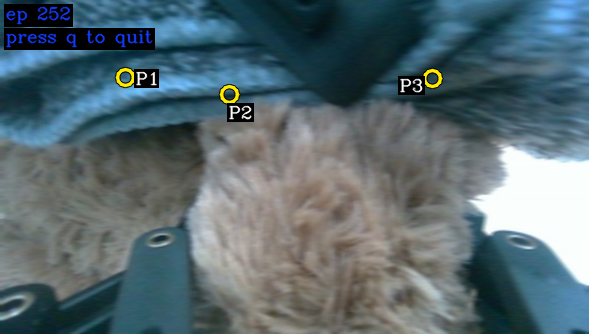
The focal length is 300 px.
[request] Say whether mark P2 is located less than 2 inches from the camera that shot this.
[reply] No.
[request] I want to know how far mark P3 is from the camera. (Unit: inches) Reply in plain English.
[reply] Approximately 2.8 inches.
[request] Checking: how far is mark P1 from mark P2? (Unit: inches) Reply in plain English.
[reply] Best guess: 1.1 inches.
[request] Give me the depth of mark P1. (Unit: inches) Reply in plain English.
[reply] Maybe 3.2 inches.
